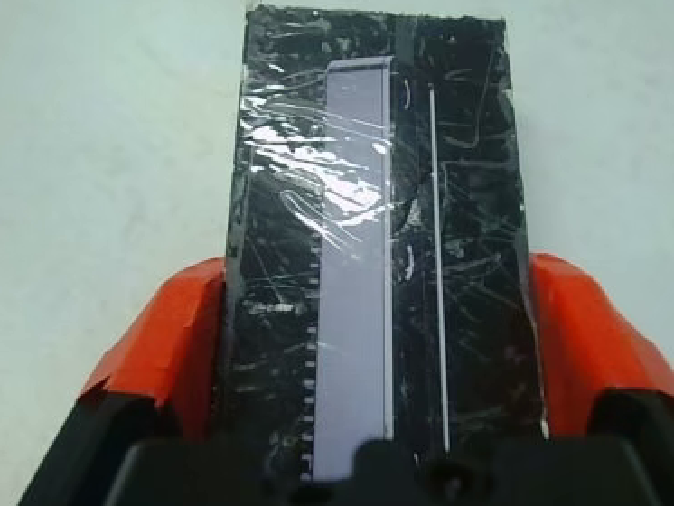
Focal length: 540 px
Give me the depth of the surface at column 196, row 91. (in centimetres) 14.1 centimetres.
Give me the depth of the surface at column 360, row 288. (in centimetres) 10.2 centimetres.
Give me the depth of the surface at column 29, row 279. (in centimetres) 12.0 centimetres.
Give me the depth of the surface at column 318, row 412. (in centimetres) 9.2 centimetres.
